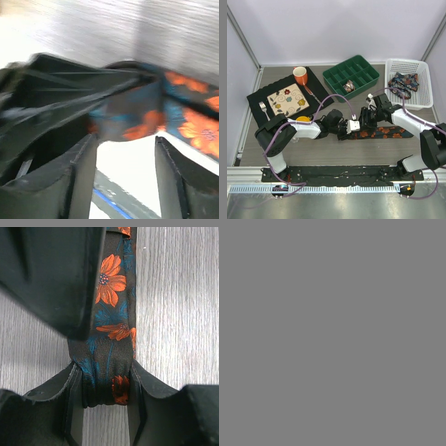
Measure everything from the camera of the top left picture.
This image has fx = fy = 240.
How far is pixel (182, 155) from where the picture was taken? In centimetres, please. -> About 10.3 centimetres.
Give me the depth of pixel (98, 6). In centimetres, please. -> About 19.4 centimetres.
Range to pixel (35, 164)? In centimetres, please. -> About 18.4 centimetres.
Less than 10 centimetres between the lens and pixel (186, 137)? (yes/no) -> No.
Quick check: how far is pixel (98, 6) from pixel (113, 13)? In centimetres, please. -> About 1.6 centimetres.
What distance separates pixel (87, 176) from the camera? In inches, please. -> About 4.6 inches.
